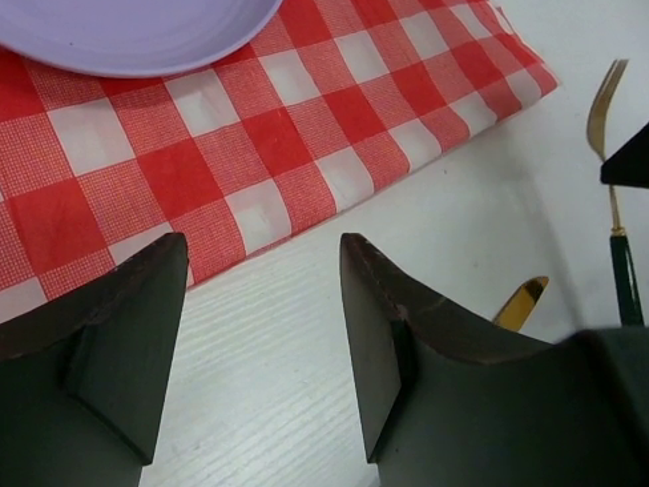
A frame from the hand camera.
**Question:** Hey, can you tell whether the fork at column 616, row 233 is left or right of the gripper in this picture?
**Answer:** right

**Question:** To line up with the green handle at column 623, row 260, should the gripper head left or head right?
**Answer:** right

